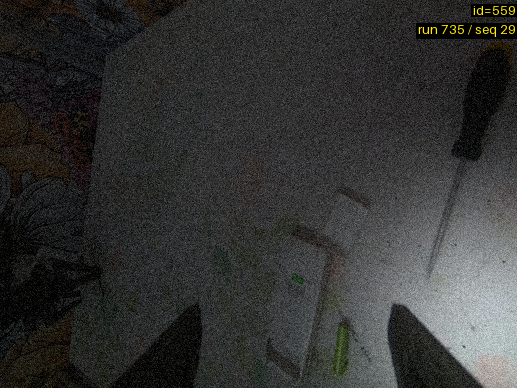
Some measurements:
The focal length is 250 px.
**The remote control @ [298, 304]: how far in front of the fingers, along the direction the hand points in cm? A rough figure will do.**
12cm

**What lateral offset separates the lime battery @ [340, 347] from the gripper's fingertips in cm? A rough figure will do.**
Right 5cm

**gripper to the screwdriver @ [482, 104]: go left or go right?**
Right

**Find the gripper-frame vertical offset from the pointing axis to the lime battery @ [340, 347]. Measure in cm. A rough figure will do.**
Down 16cm

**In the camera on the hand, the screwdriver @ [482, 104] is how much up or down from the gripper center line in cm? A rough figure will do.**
Up 4cm

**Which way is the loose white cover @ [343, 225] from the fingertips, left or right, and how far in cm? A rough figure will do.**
Right 5cm

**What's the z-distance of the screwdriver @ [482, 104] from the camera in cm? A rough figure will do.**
20cm

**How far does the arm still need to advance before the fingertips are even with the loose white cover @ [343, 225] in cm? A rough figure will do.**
15cm

